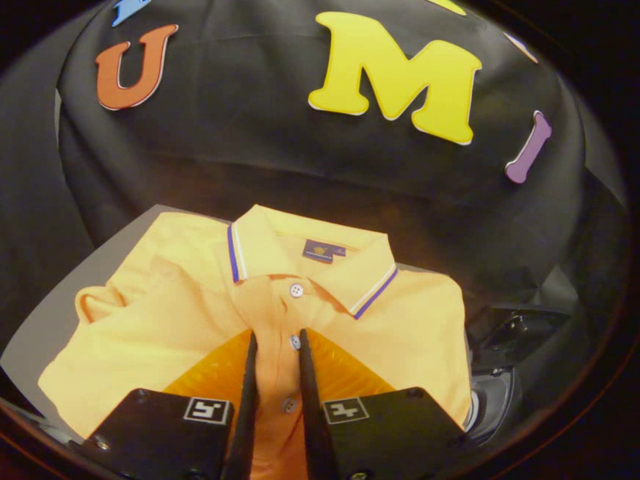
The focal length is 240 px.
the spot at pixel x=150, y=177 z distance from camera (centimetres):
51.6
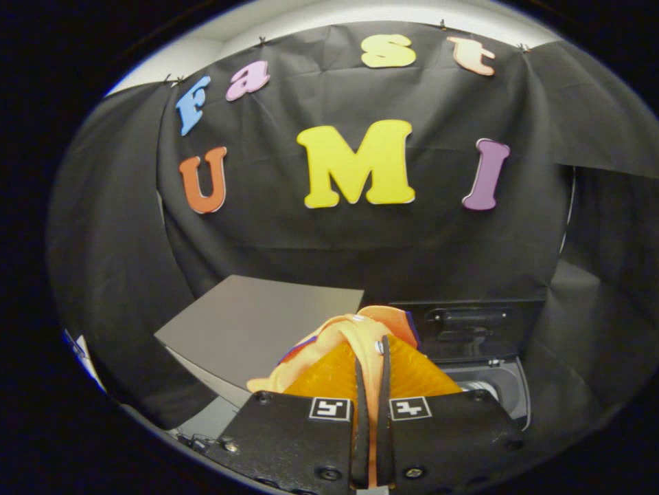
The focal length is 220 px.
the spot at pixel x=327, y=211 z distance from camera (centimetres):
73.0
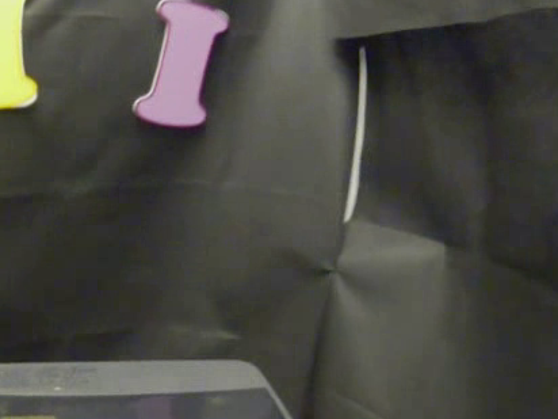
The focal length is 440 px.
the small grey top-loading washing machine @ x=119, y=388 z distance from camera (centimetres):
42.2
